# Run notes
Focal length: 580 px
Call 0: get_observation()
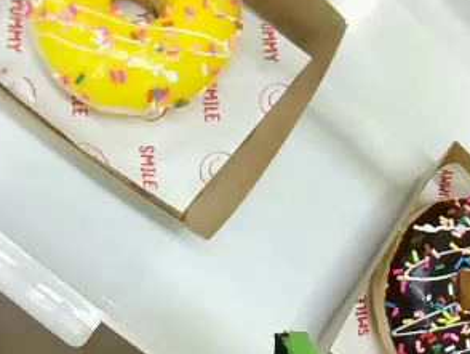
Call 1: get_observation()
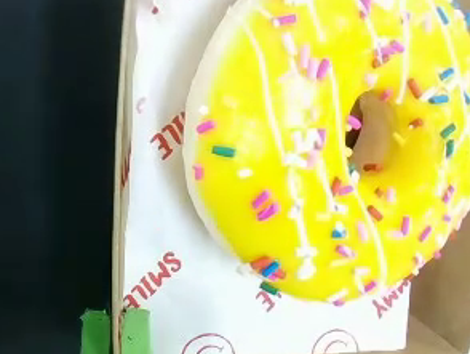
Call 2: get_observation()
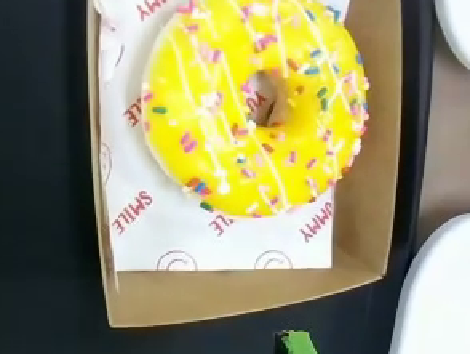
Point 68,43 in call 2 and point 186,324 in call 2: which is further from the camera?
point 186,324 in call 2
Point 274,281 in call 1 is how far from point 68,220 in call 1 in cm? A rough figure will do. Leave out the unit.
6
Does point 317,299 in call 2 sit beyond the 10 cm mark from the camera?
Yes
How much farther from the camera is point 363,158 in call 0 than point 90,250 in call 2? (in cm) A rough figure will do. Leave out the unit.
5
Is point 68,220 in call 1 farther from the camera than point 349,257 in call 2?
No
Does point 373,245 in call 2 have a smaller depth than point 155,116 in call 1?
No
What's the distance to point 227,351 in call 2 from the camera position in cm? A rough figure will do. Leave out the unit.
24
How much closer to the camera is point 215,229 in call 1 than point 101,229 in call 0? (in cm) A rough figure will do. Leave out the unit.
9
